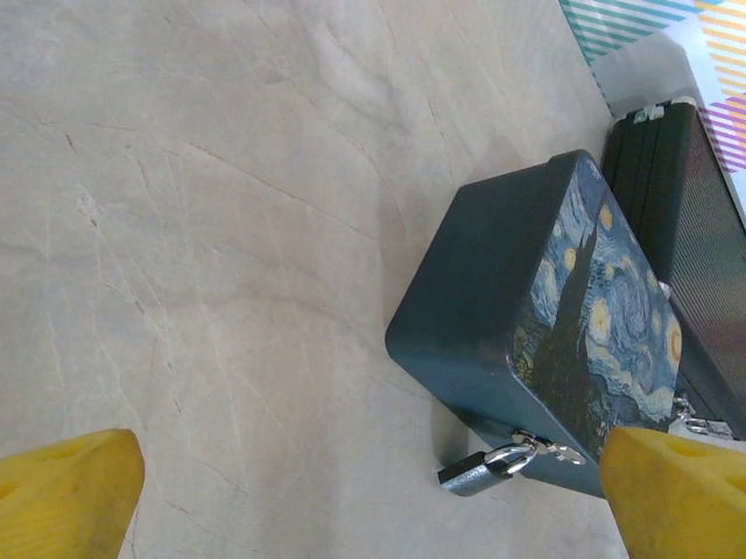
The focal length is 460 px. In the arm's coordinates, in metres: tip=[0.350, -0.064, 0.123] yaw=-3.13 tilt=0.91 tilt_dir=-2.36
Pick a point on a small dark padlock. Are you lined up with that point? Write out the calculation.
Small dark padlock: at (484, 469)
Where the gripper would land if it went straight down: (181, 404)
Gap right in the picture ≈ 0.146 m
Gap up in the picture ≈ -0.044 m
Picture right, in the arm's axes = (cos(yaw), sin(yaw)) = (cos(-3.13), sin(-3.13)) = (-1.000, -0.012)
Picture up, in the arm's axes = (-sin(yaw), cos(yaw)) = (0.012, -1.000)
Move = gap right × picture right + gap up × picture up = 0.146 × (-1.000, -0.012) + (-0.044) × (0.012, -1.000) = (-0.147, 0.042) m
Target = tip + move = (0.350, -0.064) + (-0.147, 0.042) = (0.203, -0.022) m
Distance to move = √((-0.147)² + 0.042²) = 0.153 m
Lined up (within 0.02 m)? 0.153 ≥ 0.02, so no
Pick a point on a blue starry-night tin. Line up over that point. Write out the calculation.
Blue starry-night tin: at (525, 316)
Where the gripper would land if it went straight down: (181, 404)
Gap right in the picture ≈ 0.106 m
Gap up in the picture ≈ 0.032 m
Picture right, in the arm's axes = (cos(yaw), sin(yaw)) = (cos(-3.13), sin(-3.13)) = (-1.000, -0.012)
Picture up, in the arm's axes = (-sin(yaw), cos(yaw)) = (0.012, -1.000)
Move = gap right × picture right + gap up × picture up = 0.106 × (-1.000, -0.012) + 0.032 × (0.012, -1.000) = (-0.106, -0.033) m
Target = tip + move = (0.350, -0.064) + (-0.106, -0.033) = (0.244, -0.097) m
Distance to move = √((-0.106)² + (-0.033)²) = 0.111 m
Lined up already (within 0.02 m)? 0.111 ≥ 0.02, so no
